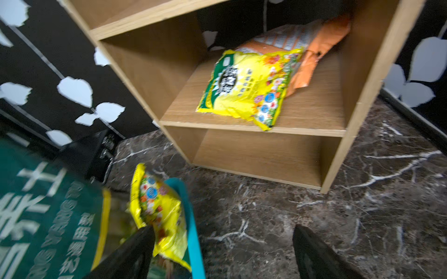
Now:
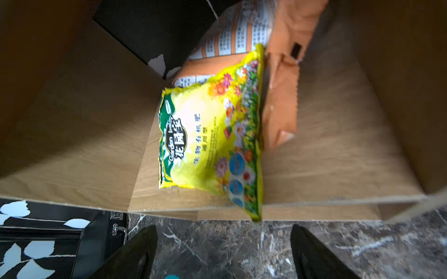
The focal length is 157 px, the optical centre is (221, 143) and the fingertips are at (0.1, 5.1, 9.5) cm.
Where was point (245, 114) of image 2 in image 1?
[283, 75]
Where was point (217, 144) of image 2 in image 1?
[258, 88]
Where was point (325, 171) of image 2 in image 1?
[308, 118]
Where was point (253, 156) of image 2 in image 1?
[280, 96]
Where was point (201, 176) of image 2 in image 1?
[243, 101]
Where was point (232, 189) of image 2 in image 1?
[262, 109]
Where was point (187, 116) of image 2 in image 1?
[243, 69]
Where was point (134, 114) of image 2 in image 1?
[184, 61]
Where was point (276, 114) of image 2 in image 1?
[301, 76]
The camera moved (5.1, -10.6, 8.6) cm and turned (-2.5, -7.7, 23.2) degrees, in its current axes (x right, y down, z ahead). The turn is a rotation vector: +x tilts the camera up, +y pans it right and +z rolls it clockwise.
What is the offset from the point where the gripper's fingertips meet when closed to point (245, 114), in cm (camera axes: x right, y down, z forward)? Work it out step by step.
Same point in image 1: (283, 75)
Lens distortion: small, but non-square pixels can throw off triangulation
Estimated depth ≈ 10.9 cm
Right of the camera = (x - centre x) × depth / focal length = (245 - 221) × 10.9 / 157 = 1.7 cm
Down from the camera = (y - centre y) × depth / focal length = (114 - 143) × 10.9 / 157 = -2.0 cm
From the fingertips = (right, down, depth) - fingertips = (1.7, -2.0, 10.9) - (0.1, 5.1, 9.5) = (1.6, -7.1, 1.4) cm
Would the fingertips close on that exact spot? no
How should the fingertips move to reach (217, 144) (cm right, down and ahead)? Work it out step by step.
Same point in image 1: (258, 88)
Lens distortion: small, but non-square pixels can throw off triangulation
Estimated depth ≈ 13.2 cm
Right of the camera = (x - centre x) × depth / focal length = (217 - 221) × 13.2 / 157 = -0.3 cm
Down from the camera = (y - centre y) × depth / focal length = (144 - 143) × 13.2 / 157 = 0.1 cm
From the fingertips = (right, down, depth) - fingertips = (-0.3, 0.1, 13.2) - (0.1, 5.1, 9.5) = (-0.4, -5.0, 3.7) cm
Would the fingertips close on that exact spot? no
